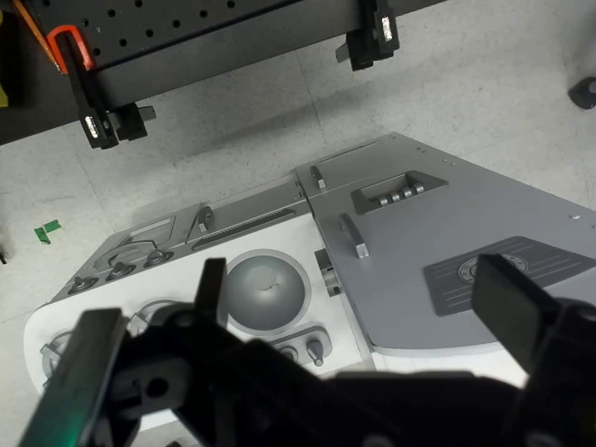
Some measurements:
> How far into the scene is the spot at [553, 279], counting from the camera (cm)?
Approximately 39.2 cm.
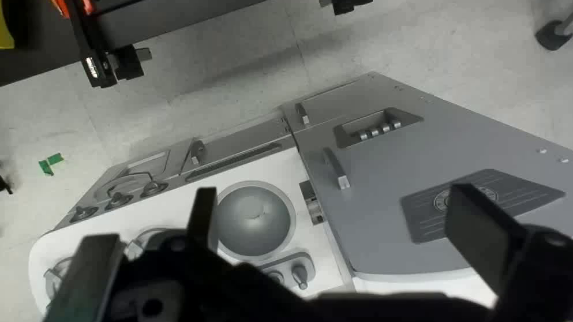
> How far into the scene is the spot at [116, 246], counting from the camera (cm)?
Approximately 10.8 cm.
